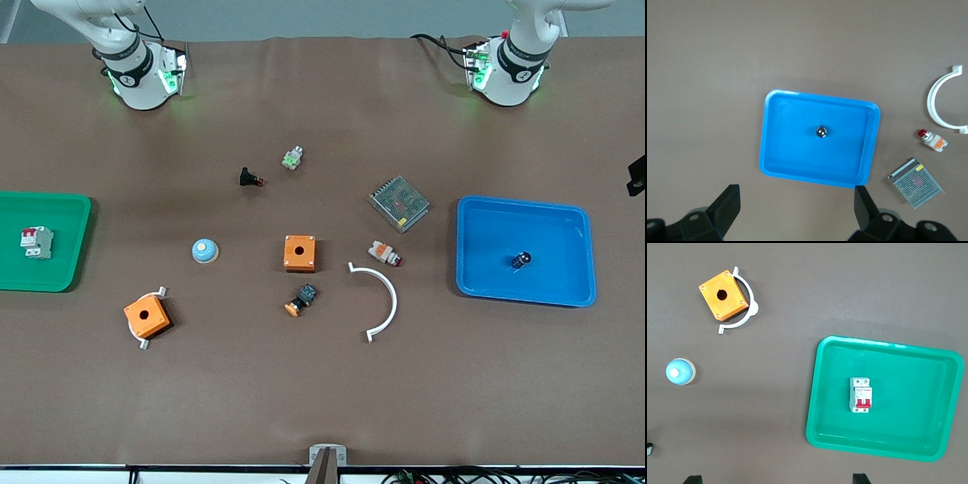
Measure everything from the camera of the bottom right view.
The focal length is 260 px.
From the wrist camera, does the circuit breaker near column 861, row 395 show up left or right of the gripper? Right
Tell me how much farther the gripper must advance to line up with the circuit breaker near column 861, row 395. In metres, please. Roughly 0.381 metres
